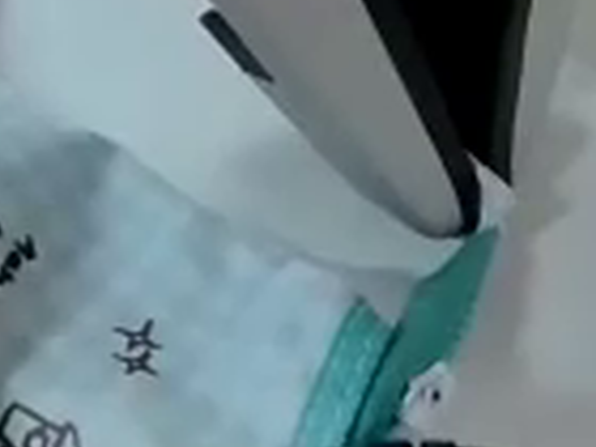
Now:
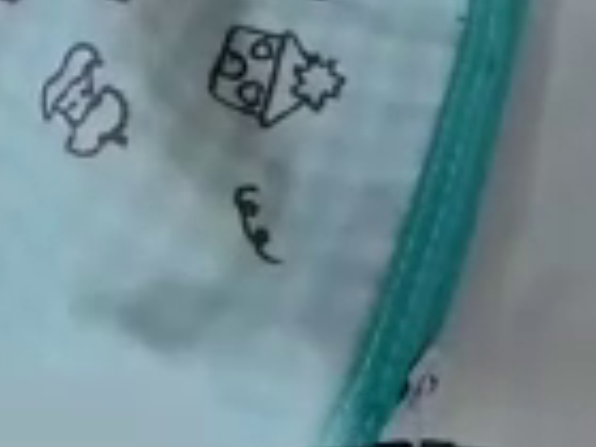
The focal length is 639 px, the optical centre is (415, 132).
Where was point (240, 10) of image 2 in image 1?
[31, 376]
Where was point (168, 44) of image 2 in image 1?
out of view
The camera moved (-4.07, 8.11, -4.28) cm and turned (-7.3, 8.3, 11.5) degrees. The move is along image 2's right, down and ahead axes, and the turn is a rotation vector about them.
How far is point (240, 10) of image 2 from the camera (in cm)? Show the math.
Match in image 1: (31, 376)
Lens distortion: too large to triangulate
Estimated depth ~ 14.9 cm
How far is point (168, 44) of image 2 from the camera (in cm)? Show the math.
Match in image 1: out of view, so can't triangulate
Estimated depth ~ 12.7 cm
